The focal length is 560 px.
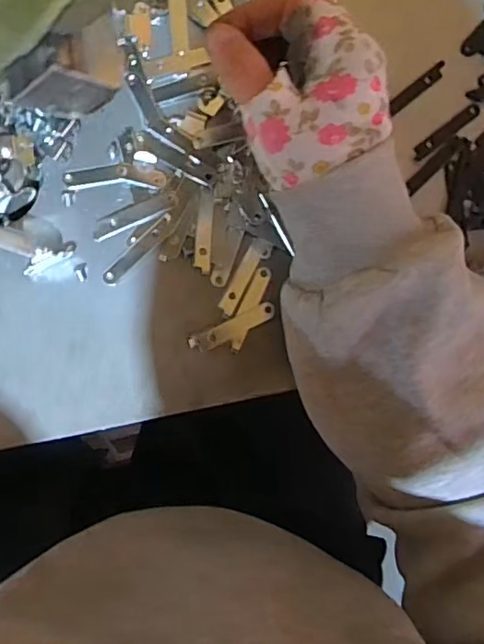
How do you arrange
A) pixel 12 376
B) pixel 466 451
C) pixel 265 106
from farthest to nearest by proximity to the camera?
pixel 12 376 > pixel 466 451 > pixel 265 106

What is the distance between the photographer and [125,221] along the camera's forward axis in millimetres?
325

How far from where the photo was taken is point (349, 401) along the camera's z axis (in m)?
0.299

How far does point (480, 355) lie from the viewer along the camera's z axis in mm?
286

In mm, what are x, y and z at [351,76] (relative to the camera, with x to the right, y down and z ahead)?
(48, -109, 249)

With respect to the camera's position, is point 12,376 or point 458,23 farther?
point 458,23

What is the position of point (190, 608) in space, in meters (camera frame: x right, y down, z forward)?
(-0.025, 0.140, 0.272)

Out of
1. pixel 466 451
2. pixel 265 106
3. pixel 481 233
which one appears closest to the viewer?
pixel 265 106

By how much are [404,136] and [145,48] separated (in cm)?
16.6

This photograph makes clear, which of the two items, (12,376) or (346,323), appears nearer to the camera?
(346,323)

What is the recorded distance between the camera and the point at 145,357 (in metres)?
0.322

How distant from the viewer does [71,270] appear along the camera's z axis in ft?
1.050

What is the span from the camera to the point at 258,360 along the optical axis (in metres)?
0.329

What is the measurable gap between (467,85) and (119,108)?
0.217 meters

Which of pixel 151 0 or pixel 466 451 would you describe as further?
pixel 151 0

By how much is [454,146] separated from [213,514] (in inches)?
11.12

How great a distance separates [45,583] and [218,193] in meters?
0.250

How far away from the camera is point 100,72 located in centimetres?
32.4

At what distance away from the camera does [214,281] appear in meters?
0.328

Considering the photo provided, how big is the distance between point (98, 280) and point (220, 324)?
7.5 centimetres

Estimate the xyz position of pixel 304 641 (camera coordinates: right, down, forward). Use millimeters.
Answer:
(29, 149, 258)

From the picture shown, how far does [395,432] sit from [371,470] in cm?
3.9

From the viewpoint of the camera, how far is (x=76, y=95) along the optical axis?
1.066 ft
